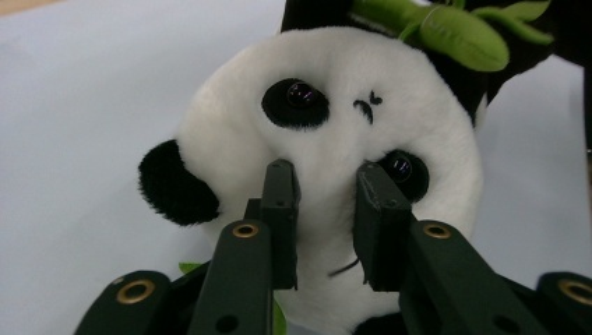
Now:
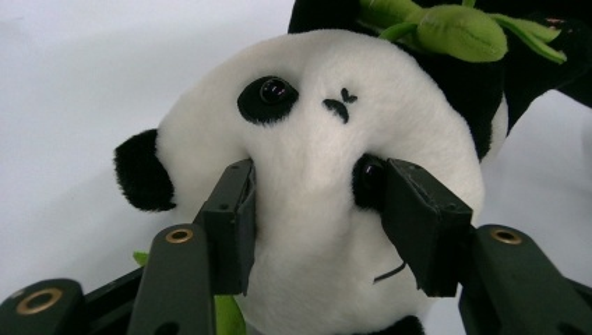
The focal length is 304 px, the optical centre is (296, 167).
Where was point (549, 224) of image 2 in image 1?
[533, 185]
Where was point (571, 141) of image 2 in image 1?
[558, 103]
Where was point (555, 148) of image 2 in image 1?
[541, 112]
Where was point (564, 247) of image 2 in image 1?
[548, 206]
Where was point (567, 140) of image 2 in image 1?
[554, 102]
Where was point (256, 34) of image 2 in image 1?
[241, 27]
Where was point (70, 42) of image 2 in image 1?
[66, 56]
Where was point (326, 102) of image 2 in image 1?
moved
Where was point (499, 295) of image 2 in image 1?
on the gripper
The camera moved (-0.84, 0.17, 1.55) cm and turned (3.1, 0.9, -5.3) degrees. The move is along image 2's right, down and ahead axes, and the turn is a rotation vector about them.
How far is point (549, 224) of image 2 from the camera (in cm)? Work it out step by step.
In image 1: (533, 185)
Lens distortion: small
Corrected for the turn = (533, 185) rotated by (-3.1, -0.9, 5.3) degrees = (524, 223)
Parallax in x = 524 - 549 = -25 px
Pixels from centre = 524 - 296 = 228 px
Depth = (focal length * move right - pixels from centre * move ahead) / parallax = (304 * (-0.84) - 228 * 1.55) / (-25) = (-255.36 - 353.4) / (-25) = -608.76 / (-25) = 24.4 cm
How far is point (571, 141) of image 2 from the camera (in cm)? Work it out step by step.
In image 1: (558, 103)
Lens distortion: small
Corrected for the turn = (558, 103) rotated by (-3.1, -0.9, 5.3) degrees = (552, 144)
Parallax in x = 552 - 571 = -19 px
Pixels from centre = 552 - 296 = 256 px
Depth = (focal length * move right - pixels from centre * move ahead) / parallax = (304 * (-0.84) - 256 * 1.55) / (-19) = (-255.36 - 396.8) / (-19) = -652.16 / (-19) = 34.3 cm
